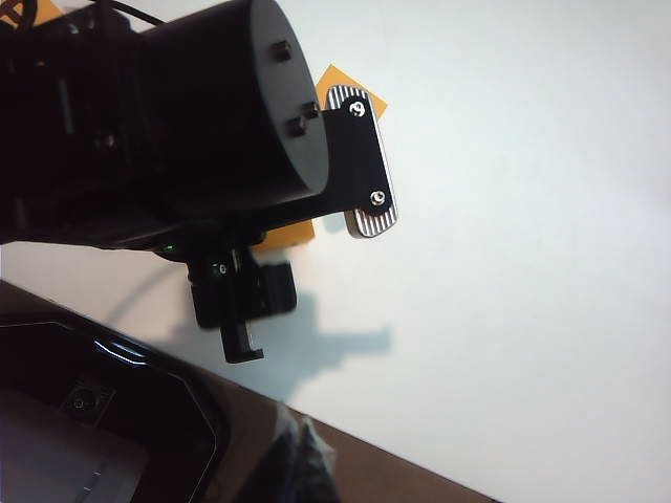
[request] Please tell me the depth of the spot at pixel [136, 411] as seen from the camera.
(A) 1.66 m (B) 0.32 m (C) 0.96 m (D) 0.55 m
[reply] C
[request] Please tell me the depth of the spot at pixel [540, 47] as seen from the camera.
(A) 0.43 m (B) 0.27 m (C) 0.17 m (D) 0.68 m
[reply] A
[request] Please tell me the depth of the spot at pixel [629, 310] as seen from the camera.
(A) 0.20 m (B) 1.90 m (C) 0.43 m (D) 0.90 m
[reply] C
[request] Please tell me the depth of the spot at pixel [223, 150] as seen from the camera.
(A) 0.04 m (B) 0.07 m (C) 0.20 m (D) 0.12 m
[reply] D
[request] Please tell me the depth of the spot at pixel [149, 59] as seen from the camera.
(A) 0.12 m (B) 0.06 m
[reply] A
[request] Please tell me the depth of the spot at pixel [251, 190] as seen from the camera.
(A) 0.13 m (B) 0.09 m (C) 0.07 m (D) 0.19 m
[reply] A
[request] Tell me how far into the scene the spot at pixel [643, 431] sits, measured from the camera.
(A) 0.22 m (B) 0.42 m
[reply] B
